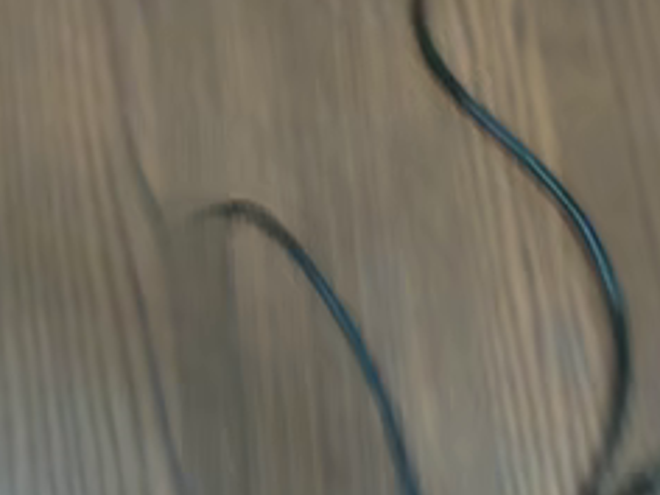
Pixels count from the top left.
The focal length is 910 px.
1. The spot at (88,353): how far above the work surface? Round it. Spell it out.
zero centimetres
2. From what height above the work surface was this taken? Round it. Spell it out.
thirty-four centimetres
